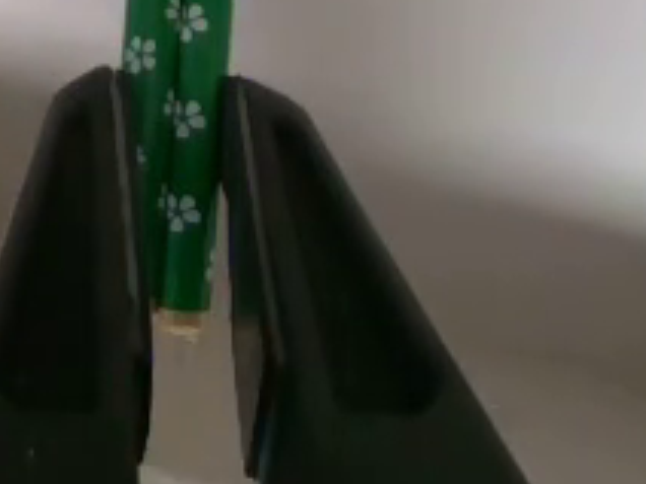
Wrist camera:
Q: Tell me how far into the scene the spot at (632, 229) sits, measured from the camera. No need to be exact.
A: ~15 inches
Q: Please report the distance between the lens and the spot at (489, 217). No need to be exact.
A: ~15 inches
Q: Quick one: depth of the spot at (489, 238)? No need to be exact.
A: ~15 inches
